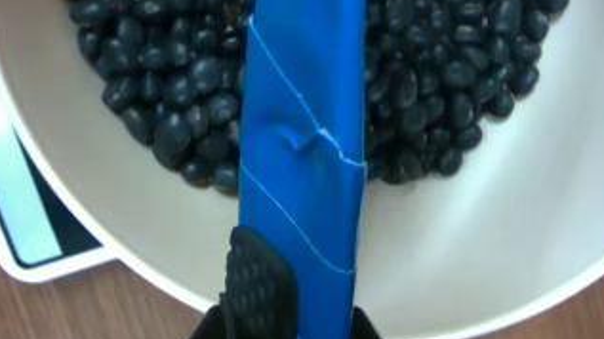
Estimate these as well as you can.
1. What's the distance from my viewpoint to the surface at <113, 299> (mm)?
About 235 mm.
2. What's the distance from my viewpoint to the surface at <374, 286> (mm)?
About 156 mm.
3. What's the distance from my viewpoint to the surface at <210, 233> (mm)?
About 154 mm.
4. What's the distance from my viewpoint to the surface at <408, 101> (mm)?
About 173 mm.
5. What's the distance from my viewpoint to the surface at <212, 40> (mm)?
About 166 mm.
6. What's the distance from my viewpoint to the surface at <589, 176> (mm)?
About 151 mm.
